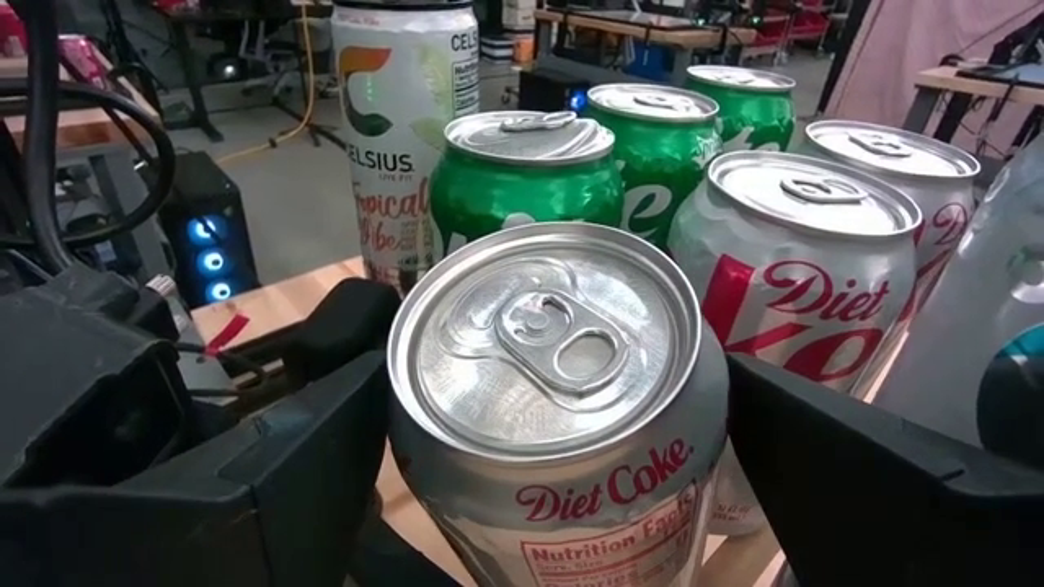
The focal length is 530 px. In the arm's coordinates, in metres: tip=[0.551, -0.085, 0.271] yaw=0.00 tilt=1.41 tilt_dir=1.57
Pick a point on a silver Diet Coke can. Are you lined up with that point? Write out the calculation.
Silver Diet Coke can: at (555, 353)
Where the gripper would land if it went straight down: (569, 378)
Gap right in the picture ≈ -0.004 m
Gap up in the picture ≈ -0.012 m, ignoring height (the point only appears above the landing spot because of the viewpoint)
Picture right, in the arm's axes = (cos(yaw), sin(yaw)) = (cos(0.00), sin(0.00)) = (1.000, 0.000)
Picture up, in the arm's axes = (-sin(yaw), cos(yaw)) = (0.000, 1.000)
Move = gap right · picture right + gap up · picture up = -0.004 · (1.000, 0.000) + (-0.012) · (0.000, 1.000) = (-0.004, -0.012) m
Goal = tip + move = (0.551, -0.085) + (-0.004, -0.012) = (0.547, -0.097) m
Distance to move = √((-0.004)² + (-0.012)²) = 0.013 m
Lined up (within 0.02 m)? 0.013 < 0.02, so yes
